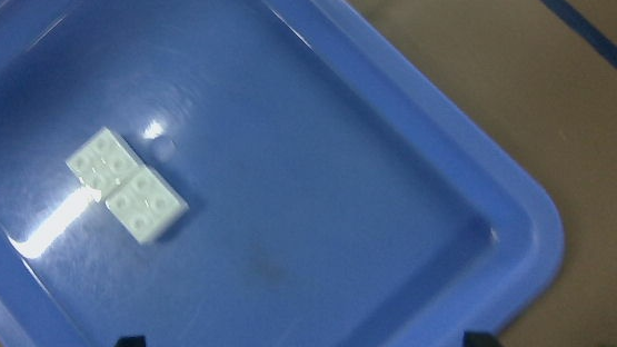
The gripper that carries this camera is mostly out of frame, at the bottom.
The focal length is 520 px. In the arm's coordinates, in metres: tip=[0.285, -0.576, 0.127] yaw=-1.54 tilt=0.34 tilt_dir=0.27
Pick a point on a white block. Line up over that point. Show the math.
White block: pixel (146, 205)
Going straight down, the gripper lands at: (307, 314)
Error right in the image ~ -0.088 m
Error up in the image ~ 0.063 m
Image right, in the arm's axes = (cos(yaw), sin(yaw)) = (cos(-1.54), sin(-1.54)) = (0.031, -1.000)
Image up, in the arm's axes = (-sin(yaw), cos(yaw)) = (1.000, 0.031)
Move = error right * image right + error up * image up = -0.088 * (0.031, -1.000) + 0.063 * (1.000, 0.031) = (0.060, 0.090) m
New position = tip + move = (0.285, -0.576) + (0.060, 0.090) = (0.345, -0.486) m
Length of the move = sqrt(0.060**2 + 0.090**2) = 0.108 m
Lined up to begin with (within 0.02 m)? 0.108 >= 0.02, so no
